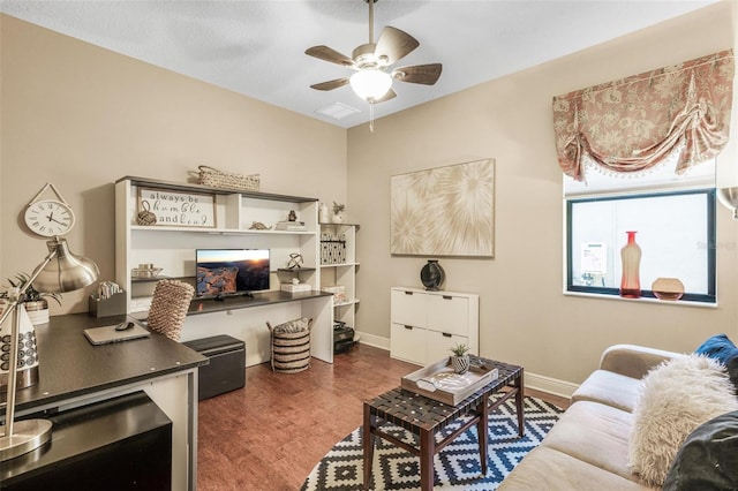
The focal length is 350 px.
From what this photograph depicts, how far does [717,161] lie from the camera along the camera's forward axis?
2.35 metres

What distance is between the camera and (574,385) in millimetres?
2902

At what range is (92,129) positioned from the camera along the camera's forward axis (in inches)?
109

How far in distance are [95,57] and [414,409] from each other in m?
3.48

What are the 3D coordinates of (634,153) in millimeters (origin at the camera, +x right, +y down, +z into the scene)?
(1931, -666, 2562)

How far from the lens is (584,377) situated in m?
2.87

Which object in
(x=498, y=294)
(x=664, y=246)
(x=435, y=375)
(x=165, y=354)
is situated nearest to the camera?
(x=165, y=354)

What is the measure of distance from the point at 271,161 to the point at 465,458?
332 cm

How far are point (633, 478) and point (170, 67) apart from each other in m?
4.09

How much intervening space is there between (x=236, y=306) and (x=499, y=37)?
300 cm

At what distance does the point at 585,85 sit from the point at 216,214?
3431 millimetres

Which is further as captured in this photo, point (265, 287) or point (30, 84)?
point (265, 287)

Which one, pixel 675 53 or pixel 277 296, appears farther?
pixel 277 296

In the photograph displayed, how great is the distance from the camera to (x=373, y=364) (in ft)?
12.4

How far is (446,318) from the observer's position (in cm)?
355

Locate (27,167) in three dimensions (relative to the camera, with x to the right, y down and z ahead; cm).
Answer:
(-243, -55, 251)

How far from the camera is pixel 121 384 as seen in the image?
134 centimetres

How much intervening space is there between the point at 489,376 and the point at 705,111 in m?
2.22

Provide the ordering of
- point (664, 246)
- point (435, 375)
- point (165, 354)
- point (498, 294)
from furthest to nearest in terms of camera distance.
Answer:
point (498, 294), point (664, 246), point (435, 375), point (165, 354)

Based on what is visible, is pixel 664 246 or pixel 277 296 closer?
pixel 664 246

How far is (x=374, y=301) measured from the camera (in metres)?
4.44

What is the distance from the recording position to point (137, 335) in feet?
6.27

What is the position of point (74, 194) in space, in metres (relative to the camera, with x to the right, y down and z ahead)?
(-2.25, -0.39, 2.70)
